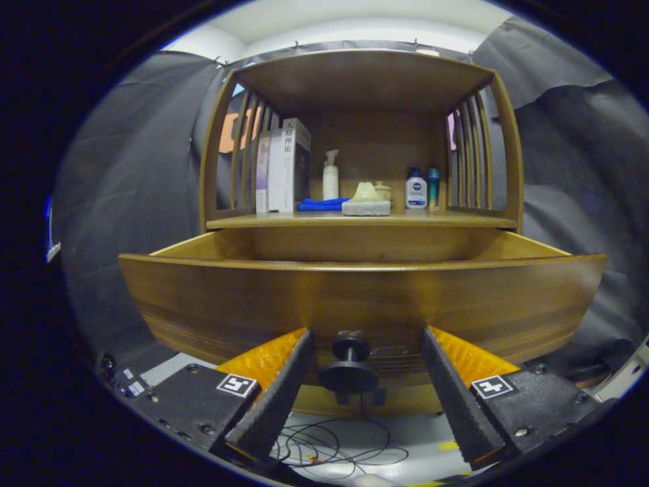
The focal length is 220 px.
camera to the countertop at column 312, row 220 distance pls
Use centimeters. The countertop at column 312, row 220 sits about 31.7 cm away.
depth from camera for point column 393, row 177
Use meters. 0.601 m or so.
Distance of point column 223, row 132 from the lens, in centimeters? It's 101.8 cm away.
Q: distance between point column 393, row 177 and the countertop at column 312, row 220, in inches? Approximately 15.8 in.
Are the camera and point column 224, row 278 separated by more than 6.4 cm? yes
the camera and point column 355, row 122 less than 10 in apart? no
